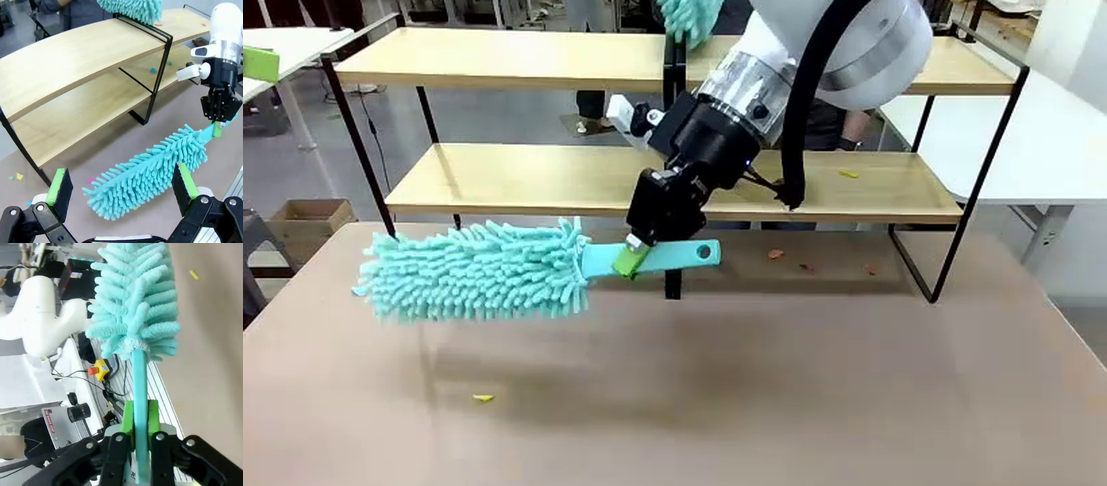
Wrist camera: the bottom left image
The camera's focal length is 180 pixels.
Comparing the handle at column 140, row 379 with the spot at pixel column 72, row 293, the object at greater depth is the spot at pixel column 72, row 293.
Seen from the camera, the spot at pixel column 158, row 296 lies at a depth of 12.2 cm.
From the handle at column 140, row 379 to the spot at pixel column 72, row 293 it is 203.6 cm.
